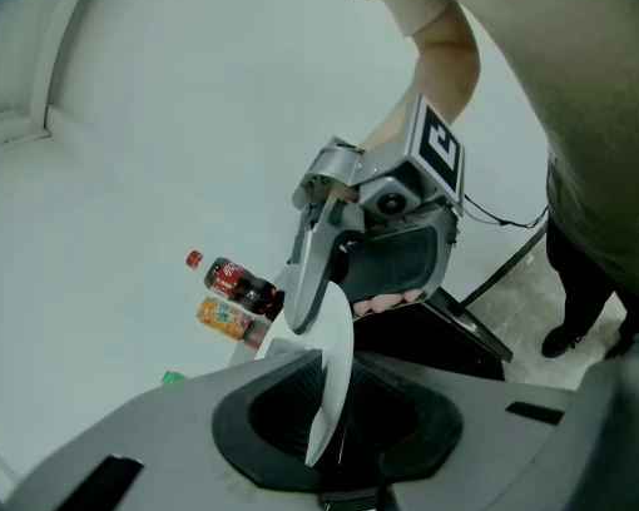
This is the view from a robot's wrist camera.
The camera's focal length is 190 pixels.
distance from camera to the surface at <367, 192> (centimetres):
11.3
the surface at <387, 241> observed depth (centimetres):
13.5
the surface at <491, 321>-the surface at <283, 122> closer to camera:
surface at <283, 122>
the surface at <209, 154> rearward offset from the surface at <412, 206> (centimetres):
46.4
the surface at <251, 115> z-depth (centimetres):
51.4
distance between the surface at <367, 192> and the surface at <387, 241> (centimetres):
4.2
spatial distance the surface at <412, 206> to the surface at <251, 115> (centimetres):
64.5
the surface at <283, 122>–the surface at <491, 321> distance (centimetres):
125.0
